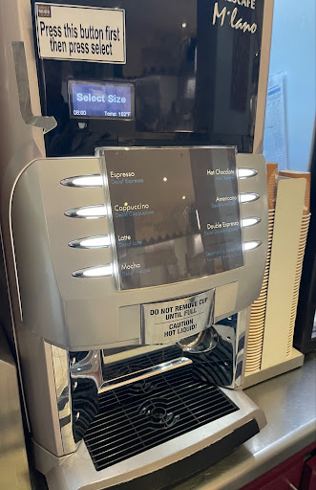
How long is the stack of paper cup at (263, 295) please? 39 centimeters.
